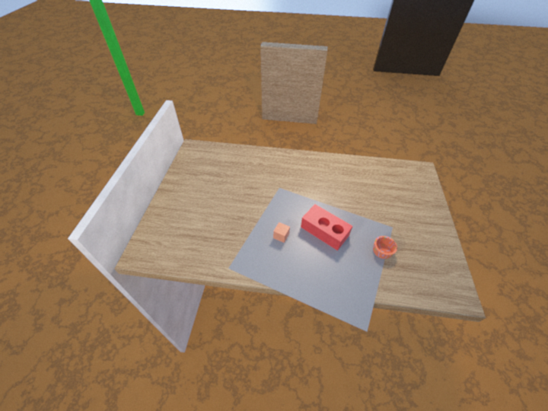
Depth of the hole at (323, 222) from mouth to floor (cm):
1.6
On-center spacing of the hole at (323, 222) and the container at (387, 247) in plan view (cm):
16.0
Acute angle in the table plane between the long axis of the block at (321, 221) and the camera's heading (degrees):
52
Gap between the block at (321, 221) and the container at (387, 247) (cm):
6.2
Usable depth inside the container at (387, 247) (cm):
2.4
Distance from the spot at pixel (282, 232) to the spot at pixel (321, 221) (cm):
10.9
